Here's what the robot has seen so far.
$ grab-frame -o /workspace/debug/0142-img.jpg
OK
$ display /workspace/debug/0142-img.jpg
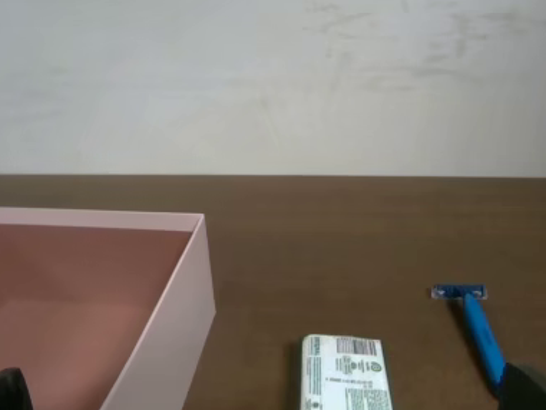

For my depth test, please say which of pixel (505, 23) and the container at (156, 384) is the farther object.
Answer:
Farther: pixel (505, 23)
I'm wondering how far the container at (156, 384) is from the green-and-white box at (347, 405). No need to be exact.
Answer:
About 4 inches apart.
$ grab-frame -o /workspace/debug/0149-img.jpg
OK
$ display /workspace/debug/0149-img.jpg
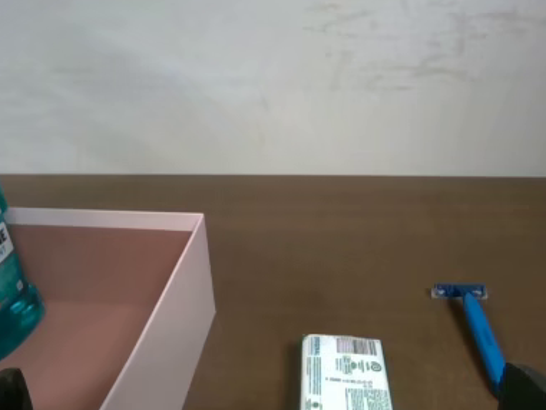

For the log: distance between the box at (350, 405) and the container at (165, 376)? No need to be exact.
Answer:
Straight line: 4 inches.
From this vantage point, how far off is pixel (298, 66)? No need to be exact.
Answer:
Looks like 22 inches.
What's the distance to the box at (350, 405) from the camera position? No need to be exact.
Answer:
10 inches from the camera.
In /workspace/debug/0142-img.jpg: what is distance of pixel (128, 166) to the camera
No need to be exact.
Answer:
About 26 inches from the camera.
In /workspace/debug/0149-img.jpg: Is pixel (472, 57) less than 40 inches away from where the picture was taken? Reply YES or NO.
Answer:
YES
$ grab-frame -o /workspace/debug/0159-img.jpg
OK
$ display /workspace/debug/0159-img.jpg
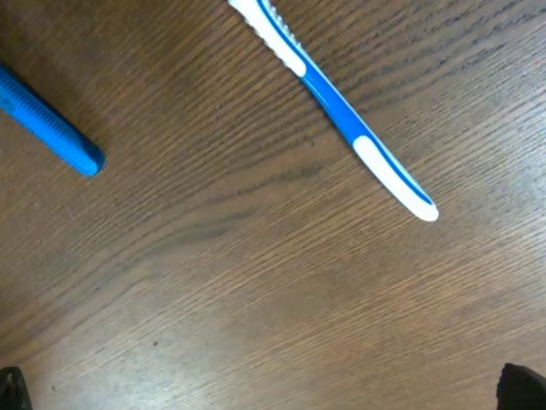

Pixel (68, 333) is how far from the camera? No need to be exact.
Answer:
Approximately 10 inches.
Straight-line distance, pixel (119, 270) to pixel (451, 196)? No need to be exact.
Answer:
My estimate is 6 inches.
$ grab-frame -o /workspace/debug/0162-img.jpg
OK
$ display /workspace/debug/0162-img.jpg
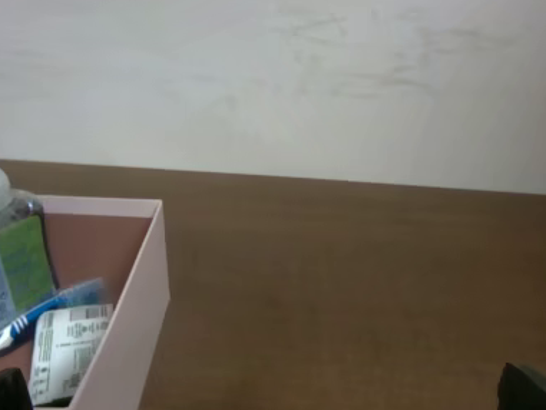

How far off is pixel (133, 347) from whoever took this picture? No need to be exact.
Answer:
Close to 11 inches.
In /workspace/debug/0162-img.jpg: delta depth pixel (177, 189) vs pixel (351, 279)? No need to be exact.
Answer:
Pixel (177, 189) is 6 inches farther back.
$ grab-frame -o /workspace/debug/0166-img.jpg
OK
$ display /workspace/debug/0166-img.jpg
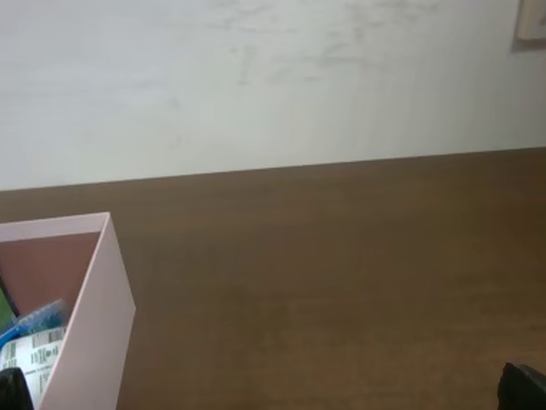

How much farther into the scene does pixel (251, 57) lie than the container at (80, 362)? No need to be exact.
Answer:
Looks like 13 inches.
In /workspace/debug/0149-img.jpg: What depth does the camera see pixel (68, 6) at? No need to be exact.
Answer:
22 inches, roughly.
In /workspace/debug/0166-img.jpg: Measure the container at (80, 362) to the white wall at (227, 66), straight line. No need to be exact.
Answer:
My estimate is 17 inches.
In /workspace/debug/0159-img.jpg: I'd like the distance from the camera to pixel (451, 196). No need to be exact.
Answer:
It's roughly 8 inches from the lens.
